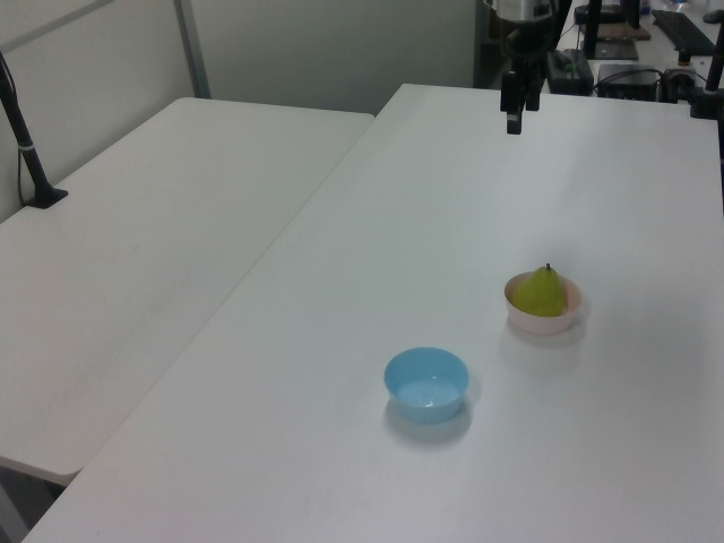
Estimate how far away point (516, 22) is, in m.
0.991
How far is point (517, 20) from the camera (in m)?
0.977
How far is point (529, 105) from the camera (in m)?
1.132
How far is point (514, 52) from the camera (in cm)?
101.2
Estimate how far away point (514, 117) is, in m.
1.047
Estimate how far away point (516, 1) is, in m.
0.962
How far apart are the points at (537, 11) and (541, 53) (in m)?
0.064
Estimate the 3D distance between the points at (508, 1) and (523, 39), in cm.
5.7
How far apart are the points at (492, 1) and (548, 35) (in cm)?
10.1
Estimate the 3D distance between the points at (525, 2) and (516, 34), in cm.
5.0
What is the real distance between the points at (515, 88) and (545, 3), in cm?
12.0
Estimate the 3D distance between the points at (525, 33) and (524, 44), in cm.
1.6
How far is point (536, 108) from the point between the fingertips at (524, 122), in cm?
4.4
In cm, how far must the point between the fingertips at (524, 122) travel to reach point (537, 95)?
5.3
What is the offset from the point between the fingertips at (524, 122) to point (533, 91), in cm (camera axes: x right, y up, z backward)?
1.7, 5.3, -1.0
